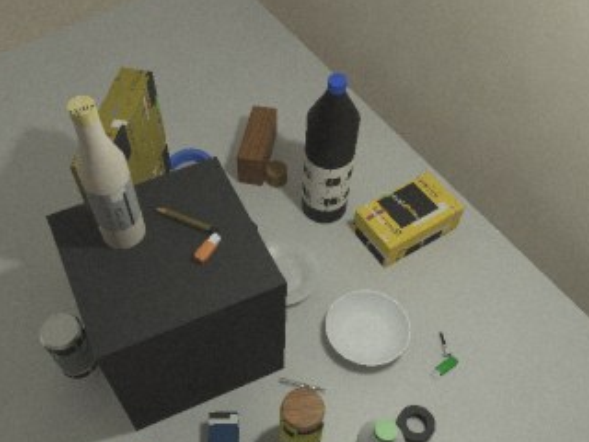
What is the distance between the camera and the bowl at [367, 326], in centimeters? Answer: Approximately 110.0 centimetres.
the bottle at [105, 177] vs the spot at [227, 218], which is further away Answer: The spot at [227, 218] is deeper.
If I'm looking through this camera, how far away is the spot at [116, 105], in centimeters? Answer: That's 96.2 centimetres.
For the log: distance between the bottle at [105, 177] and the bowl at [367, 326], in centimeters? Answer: About 55.1 centimetres apart.
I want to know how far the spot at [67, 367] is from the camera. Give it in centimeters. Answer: Roughly 98.4 centimetres.
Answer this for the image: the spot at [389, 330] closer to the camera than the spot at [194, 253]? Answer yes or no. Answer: No.
